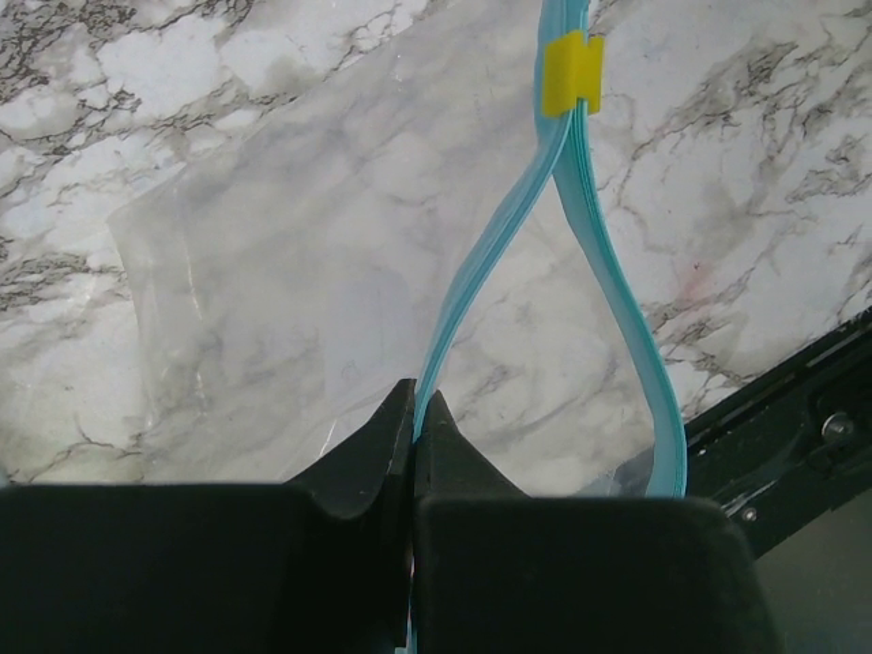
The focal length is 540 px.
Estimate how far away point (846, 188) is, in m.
0.382
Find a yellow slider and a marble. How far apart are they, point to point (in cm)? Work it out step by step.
Yellow slider: pixel (570, 75), depth ≈ 10.5 cm
Marble: pixel (82, 327), depth ≈ 29.1 cm
Gap in the image plane ≈ 22.8 cm
Depth gap = 29.1 - 10.5 = 18.6 cm
Total distance = √(gap in the image plane² + depth gap²) = √(22.8² + 18.6²) = 29.4 cm
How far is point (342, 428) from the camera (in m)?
0.337
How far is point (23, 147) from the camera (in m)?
0.266
